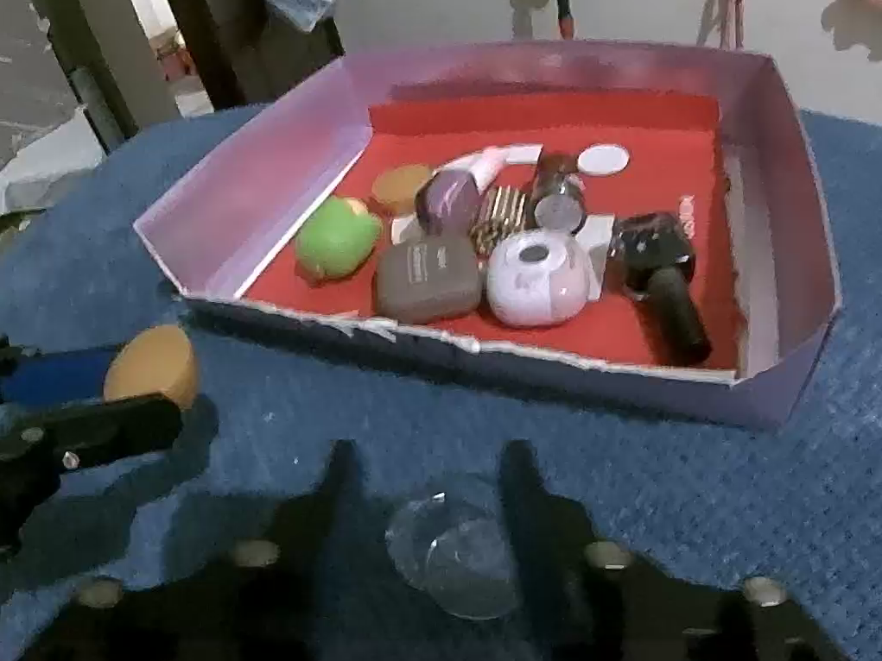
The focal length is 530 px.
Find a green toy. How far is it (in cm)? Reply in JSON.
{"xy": [338, 238], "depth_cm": 26.7}
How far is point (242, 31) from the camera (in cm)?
74.7
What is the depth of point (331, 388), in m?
0.24
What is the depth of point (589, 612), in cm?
7.2
